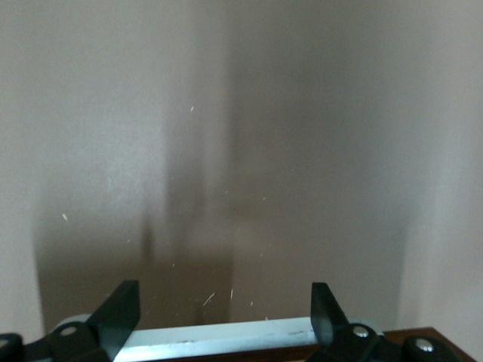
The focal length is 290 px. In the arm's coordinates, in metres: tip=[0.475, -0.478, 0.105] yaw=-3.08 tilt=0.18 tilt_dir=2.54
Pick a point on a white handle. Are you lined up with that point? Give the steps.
White handle: at (226, 338)
Going straight down, the gripper lands at: (215, 227)
Gap right in the picture ≈ -0.002 m
Gap up in the picture ≈ -0.007 m
Picture right, in the arm's axes = (cos(yaw), sin(yaw)) = (cos(-3.08), sin(-3.08)) = (-0.998, -0.062)
Picture up, in the arm's axes = (-sin(yaw), cos(yaw)) = (0.062, -0.998)
Move = gap right × picture right + gap up × picture up = -0.002 × (-0.998, -0.062) + (-0.007) × (0.062, -0.998) = (0.002, 0.007) m
Target = tip + move = (0.475, -0.478) + (0.002, 0.007) = (0.477, -0.471) m
Distance to move = √(0.002² + 0.007²) = 0.007 m
Lined up (within 0.02 m)? 0.007 < 0.02, so yes
